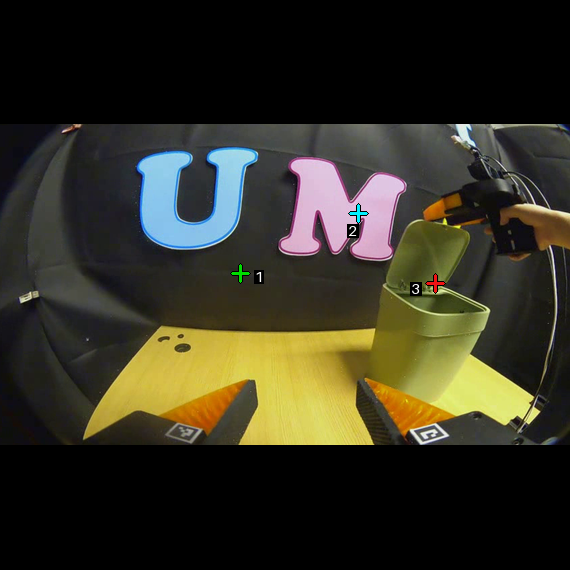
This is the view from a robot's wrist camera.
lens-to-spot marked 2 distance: 21 inches.
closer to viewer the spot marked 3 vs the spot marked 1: The spot marked 3.
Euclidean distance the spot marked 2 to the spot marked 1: 15 inches.
